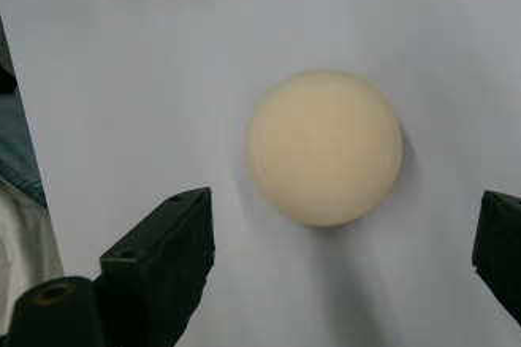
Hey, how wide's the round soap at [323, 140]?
62 millimetres
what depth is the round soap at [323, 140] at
134 millimetres
